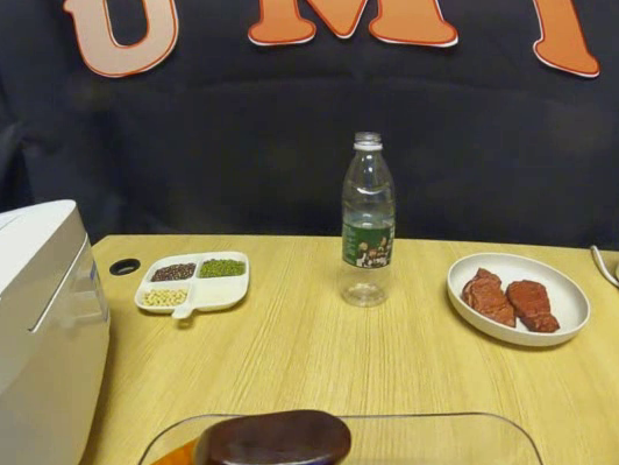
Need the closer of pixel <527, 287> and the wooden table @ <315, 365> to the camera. the wooden table @ <315, 365>
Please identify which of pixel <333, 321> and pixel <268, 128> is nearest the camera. pixel <333, 321>
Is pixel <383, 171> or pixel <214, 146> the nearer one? pixel <383, 171>
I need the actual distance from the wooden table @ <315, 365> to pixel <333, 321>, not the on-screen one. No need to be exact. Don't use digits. nine centimetres
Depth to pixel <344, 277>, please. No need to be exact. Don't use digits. forty-eight centimetres
